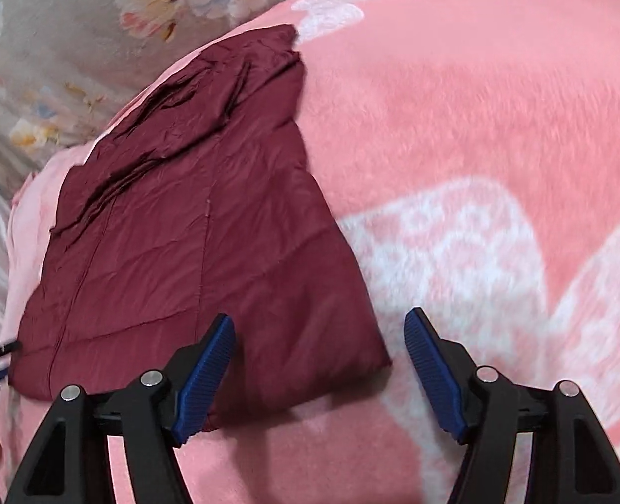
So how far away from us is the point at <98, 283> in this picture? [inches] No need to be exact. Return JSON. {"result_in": 9}
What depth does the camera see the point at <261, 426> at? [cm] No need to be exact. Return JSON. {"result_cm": 12}
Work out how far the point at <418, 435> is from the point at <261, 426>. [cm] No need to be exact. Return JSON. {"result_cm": 7}
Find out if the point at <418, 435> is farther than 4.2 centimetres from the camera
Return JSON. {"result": true}
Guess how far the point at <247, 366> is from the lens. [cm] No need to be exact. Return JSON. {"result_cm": 13}
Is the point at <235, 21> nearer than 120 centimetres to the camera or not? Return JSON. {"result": true}
